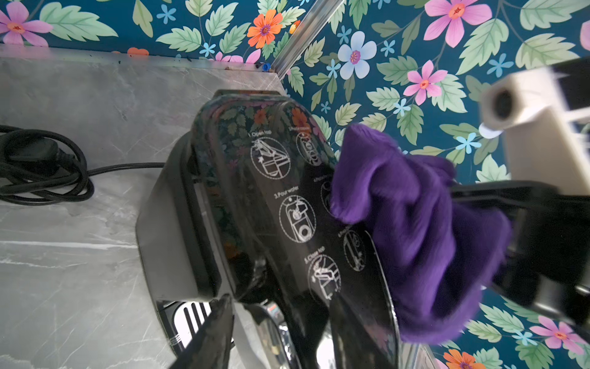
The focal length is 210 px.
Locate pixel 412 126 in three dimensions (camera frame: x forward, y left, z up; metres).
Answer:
(0.439, -0.272, 0.117)

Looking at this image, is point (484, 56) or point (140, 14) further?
point (484, 56)

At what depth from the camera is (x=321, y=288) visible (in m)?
0.10

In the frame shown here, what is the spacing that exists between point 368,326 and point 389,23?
1.648 ft

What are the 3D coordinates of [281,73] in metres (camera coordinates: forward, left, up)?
(0.588, 0.011, 0.300)

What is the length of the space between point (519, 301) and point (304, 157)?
13.1 centimetres

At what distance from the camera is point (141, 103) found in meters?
0.32

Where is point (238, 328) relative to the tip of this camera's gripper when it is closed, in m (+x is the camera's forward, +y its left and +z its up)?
(0.011, 0.024, -0.018)

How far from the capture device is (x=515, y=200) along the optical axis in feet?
0.37

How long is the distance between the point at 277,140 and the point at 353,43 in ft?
1.52

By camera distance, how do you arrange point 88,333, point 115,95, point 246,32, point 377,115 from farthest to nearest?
point 377,115 > point 246,32 > point 115,95 > point 88,333

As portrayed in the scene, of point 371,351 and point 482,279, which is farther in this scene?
point 482,279

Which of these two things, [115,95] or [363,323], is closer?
[363,323]

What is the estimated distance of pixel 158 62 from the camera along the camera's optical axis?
358mm

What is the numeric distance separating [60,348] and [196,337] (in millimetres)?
244

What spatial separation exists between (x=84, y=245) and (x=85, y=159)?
0.10 m

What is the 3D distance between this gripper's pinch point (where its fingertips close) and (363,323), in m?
0.04

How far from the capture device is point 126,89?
0.31 metres

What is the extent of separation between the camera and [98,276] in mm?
226

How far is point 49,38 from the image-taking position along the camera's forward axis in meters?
0.27

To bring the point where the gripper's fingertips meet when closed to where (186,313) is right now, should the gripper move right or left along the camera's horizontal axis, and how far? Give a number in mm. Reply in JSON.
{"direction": "left", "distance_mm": 117}

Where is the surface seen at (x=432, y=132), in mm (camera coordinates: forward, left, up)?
(420, -300, 102)

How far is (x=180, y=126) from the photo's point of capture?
13.45 inches

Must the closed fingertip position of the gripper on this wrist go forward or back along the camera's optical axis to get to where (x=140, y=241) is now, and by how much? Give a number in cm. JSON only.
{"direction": "forward", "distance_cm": 14.7}

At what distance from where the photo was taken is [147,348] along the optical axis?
0.758ft

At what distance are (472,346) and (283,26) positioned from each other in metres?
0.83

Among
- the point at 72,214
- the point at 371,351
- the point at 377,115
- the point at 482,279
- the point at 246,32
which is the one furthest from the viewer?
the point at 377,115
